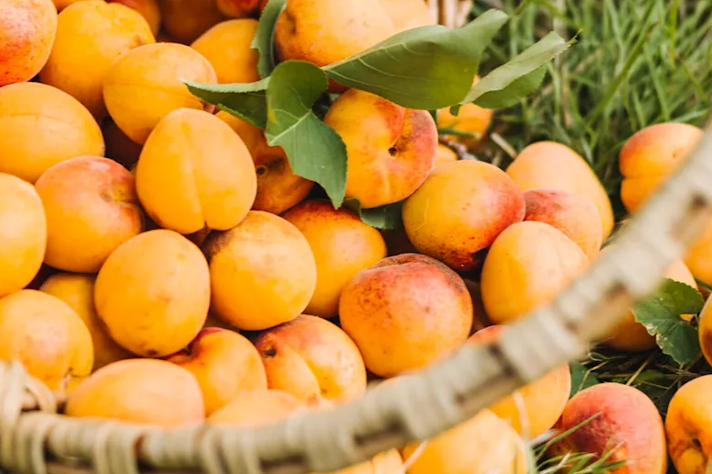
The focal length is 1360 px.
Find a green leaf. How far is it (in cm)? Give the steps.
Pixel: (421, 63)
Endpoints: (332, 78), (506, 21)
Size in pixels = sqrt((506 - 332)**2 + (78 - 21)**2) = 183 px
True size ~ 7.0 cm
Distance from the camera = focal length * true size / size in pixels = 1360 * 7.0 / 183 = 52.0 cm
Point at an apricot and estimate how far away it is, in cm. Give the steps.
Pixel: (139, 394)
Endpoints: (70, 393), (202, 395)
Size in pixels = sqrt((202 - 70)**2 + (395 - 393)**2) = 132 px
True size ~ 4.5 cm
Distance from the camera = focal length * true size / size in pixels = 1360 * 4.5 / 132 = 46.4 cm
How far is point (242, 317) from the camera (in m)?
0.520
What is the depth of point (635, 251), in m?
0.387
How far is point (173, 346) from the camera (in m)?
0.493
